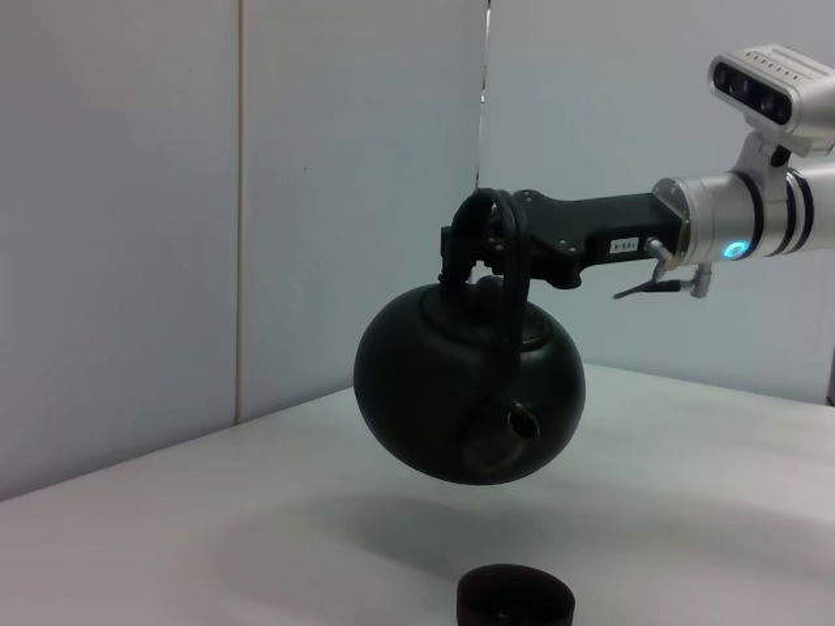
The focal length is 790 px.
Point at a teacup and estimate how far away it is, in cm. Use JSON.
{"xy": [516, 601], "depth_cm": 37.3}
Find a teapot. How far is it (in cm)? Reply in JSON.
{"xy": [470, 393], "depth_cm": 37.5}
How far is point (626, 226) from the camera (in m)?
0.41
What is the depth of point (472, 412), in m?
0.38
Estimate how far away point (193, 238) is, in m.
0.59
